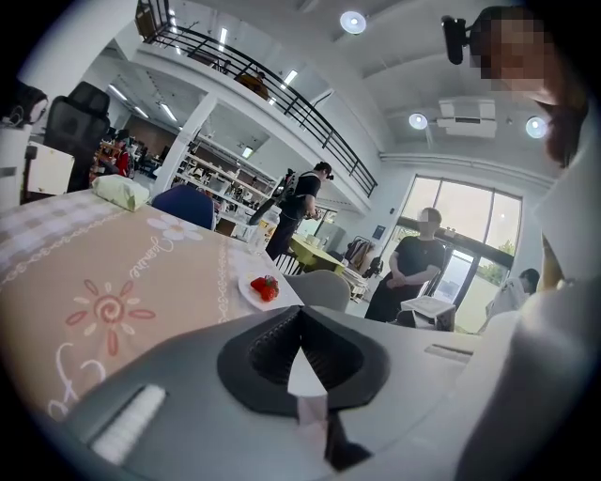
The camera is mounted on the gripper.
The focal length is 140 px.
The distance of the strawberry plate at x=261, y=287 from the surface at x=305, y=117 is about 3.81 meters.
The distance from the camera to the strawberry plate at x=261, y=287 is 0.29 meters.
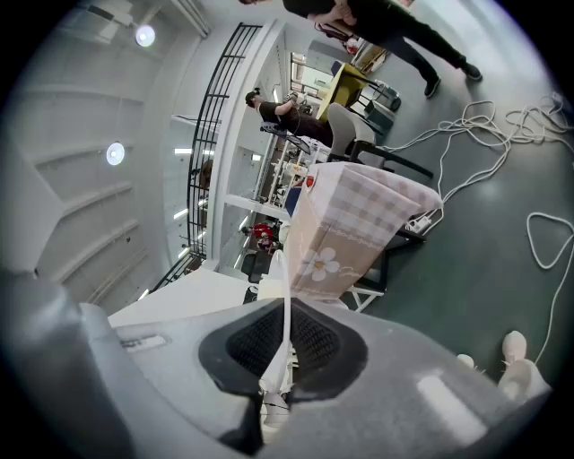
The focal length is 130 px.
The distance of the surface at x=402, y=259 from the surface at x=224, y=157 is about 3.76 meters.
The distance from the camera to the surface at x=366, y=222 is 0.44 meters.
